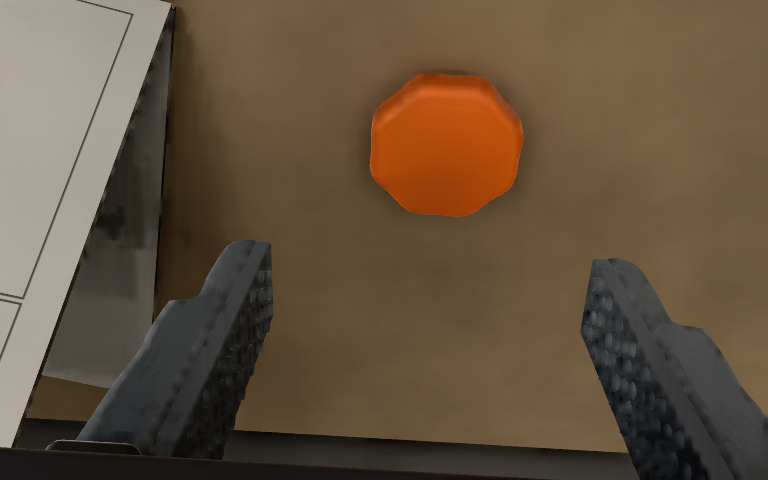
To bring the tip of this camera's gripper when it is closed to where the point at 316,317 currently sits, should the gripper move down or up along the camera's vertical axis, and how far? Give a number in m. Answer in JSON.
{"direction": "down", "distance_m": 0.021}

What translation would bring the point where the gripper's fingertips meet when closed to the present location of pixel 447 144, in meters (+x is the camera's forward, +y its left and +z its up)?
(0.043, -0.008, 0.040)

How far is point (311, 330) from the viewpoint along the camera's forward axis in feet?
0.965

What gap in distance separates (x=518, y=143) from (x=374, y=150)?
4.3 centimetres

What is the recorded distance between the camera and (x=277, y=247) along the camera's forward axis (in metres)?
0.266

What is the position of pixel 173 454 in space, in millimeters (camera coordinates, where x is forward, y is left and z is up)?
(96, 29, -30)

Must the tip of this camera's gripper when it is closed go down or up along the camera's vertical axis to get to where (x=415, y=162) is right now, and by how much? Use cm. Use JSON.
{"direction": "up", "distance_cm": 3.5}

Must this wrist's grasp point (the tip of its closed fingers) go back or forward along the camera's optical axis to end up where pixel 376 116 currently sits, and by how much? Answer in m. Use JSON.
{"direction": "forward", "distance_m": 0.043}

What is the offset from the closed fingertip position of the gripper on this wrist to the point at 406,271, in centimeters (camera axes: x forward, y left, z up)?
(10.7, 0.2, -0.1)

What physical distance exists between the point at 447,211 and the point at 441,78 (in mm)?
43

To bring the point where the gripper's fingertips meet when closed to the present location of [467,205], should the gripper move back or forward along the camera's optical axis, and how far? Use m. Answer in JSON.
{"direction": "forward", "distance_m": 0.057}

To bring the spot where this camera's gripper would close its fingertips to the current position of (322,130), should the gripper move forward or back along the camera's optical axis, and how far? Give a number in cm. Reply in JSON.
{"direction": "forward", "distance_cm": 7.0}

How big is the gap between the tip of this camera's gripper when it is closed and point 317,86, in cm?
9.1

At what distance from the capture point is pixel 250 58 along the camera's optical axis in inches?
8.59

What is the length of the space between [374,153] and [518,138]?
4.3 centimetres

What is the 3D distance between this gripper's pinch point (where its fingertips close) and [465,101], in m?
0.062

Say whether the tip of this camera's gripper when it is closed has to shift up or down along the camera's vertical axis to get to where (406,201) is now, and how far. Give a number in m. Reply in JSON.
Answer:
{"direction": "up", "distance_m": 0.023}

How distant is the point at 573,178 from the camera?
9.43 inches

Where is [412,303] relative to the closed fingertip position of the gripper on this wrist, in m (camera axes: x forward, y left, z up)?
(0.118, -0.001, -0.015)

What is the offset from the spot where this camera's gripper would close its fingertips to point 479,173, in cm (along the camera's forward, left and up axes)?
(4.9, -1.9, 3.1)
